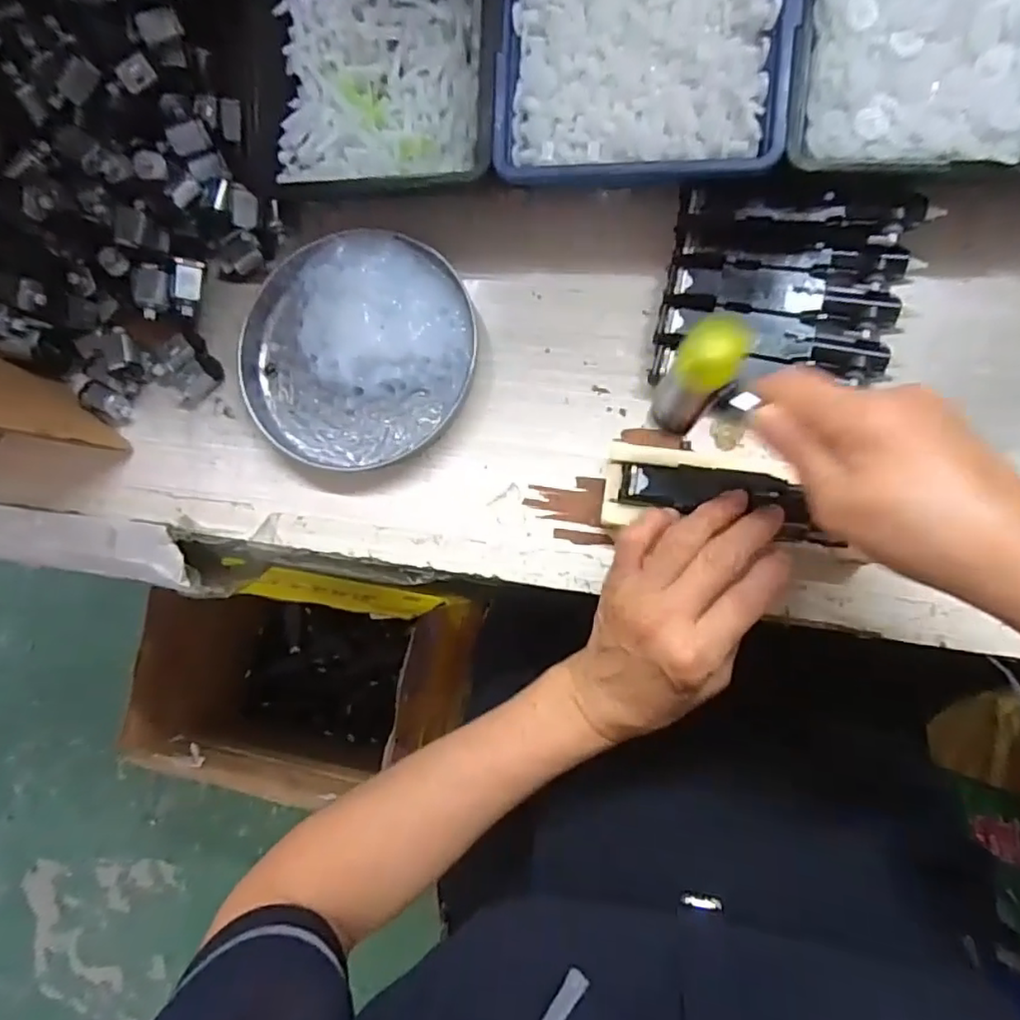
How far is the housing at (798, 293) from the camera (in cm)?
34.0
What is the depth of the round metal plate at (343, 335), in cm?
37.3
